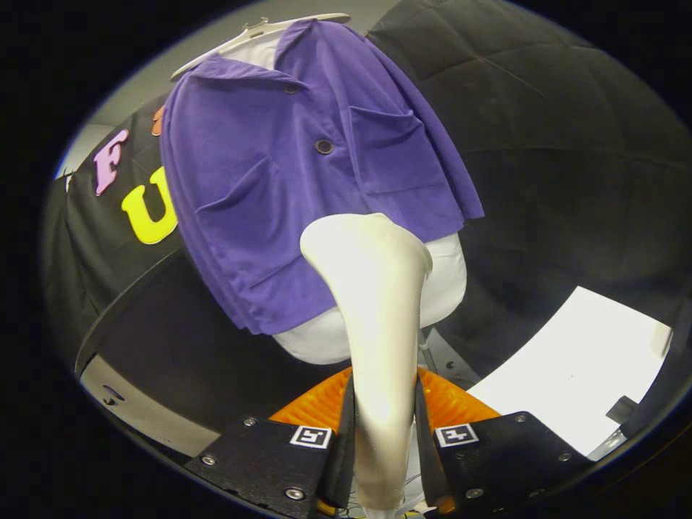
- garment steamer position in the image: <376, 316>
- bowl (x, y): Not in view.
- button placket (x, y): <323, 146>
